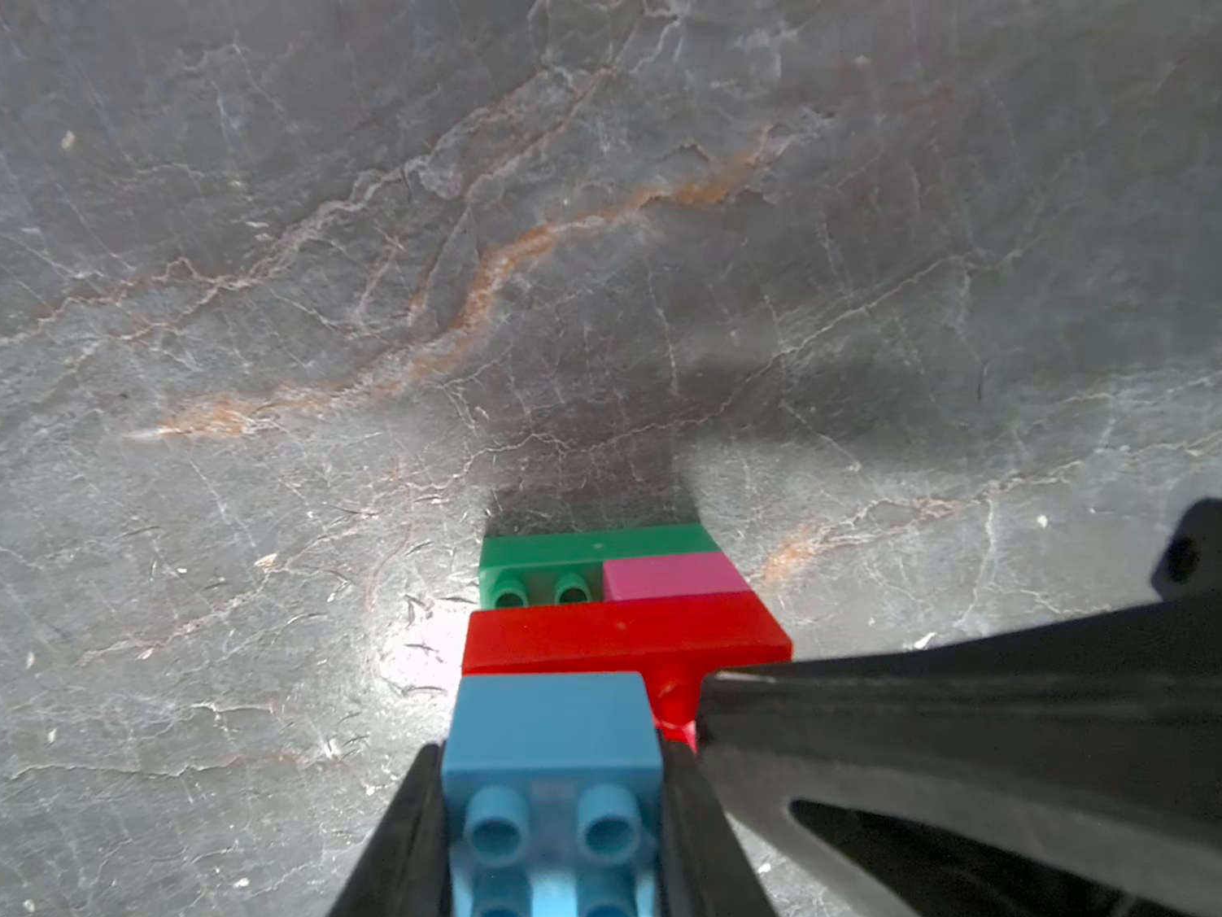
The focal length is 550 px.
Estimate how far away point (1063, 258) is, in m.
0.142
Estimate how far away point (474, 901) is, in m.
0.080
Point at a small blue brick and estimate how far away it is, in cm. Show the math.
Position in the image: (552, 761)
Opposite edges: (448, 812), (659, 807)
Span in pixels = sqrt((659 - 448)**2 + (812 - 807)**2) = 211 px
Physical span ~ 3.1 cm
Distance from the camera = focal length * physical span / span in pixels = 550 * 3.1 / 211 = 8.1 cm
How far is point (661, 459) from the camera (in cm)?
15.1
